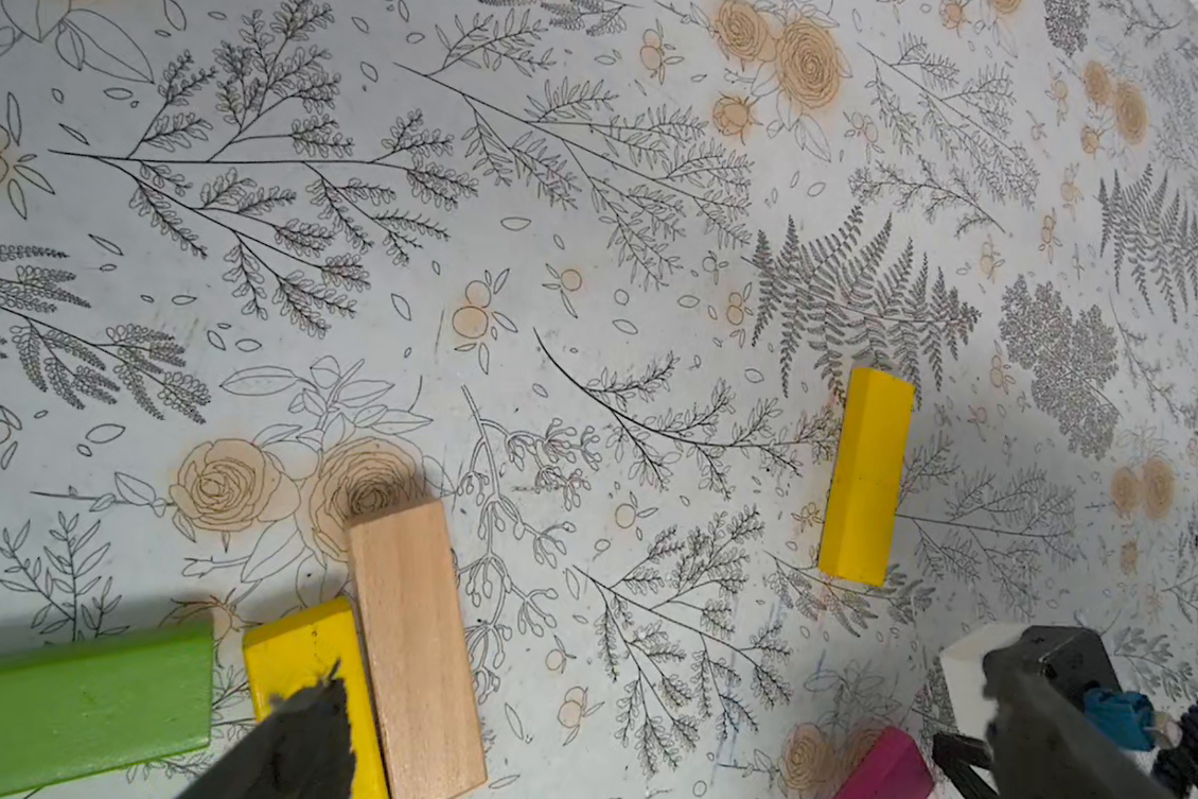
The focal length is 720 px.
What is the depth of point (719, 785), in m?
0.298
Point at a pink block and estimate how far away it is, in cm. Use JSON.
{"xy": [887, 791], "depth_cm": 32.5}
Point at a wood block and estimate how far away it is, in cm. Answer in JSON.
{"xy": [400, 548], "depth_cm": 22.9}
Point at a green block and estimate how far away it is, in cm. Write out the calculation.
Position in the image: (46, 715)
Opposite edges: (48, 647), (74, 777)
Span in the image = √((74 − 48)² + (777 − 647)²) = 133 px
True span ≈ 3.2 cm
Distance from the camera = focal length × true span ÷ span in the image = 720 × 3.2 ÷ 133 = 17.3 cm
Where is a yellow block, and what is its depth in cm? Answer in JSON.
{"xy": [880, 397], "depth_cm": 33.7}
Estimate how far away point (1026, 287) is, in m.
0.423
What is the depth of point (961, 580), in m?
0.378
